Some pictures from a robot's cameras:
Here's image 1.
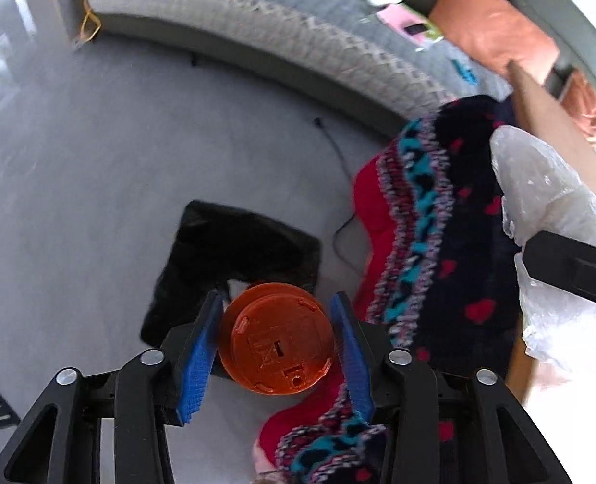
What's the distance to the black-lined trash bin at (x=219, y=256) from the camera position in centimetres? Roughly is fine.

Around 72 cm.

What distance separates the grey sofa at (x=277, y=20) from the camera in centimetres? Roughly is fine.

65 cm, roughly.

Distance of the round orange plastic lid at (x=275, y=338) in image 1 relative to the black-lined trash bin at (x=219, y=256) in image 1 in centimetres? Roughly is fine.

Close to 65 cm.

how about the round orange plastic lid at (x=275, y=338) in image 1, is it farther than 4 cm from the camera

yes

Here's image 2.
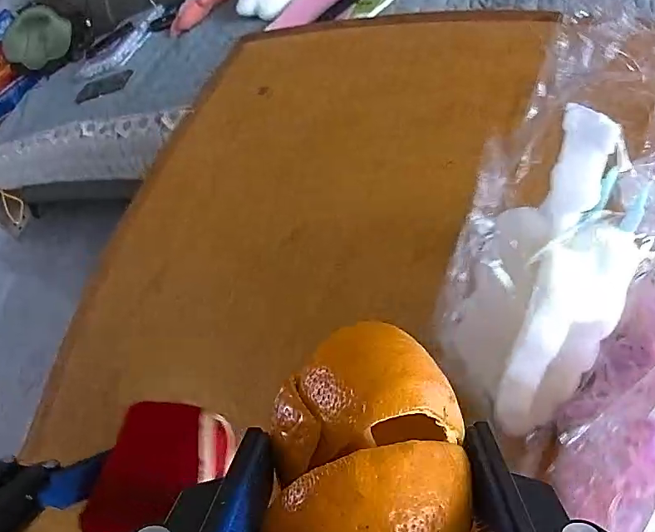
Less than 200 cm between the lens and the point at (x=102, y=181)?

yes

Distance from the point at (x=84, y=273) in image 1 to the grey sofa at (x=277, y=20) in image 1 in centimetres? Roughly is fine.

roughly 92 cm

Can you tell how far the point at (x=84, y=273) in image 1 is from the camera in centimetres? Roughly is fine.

It's roughly 72 cm from the lens.

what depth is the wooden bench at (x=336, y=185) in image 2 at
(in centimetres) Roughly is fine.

The wooden bench at (x=336, y=185) in image 2 sits about 31 cm away.

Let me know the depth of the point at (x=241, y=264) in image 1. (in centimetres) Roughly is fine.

Approximately 75 cm.

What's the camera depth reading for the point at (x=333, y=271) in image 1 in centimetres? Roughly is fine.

Depth: 88 cm.

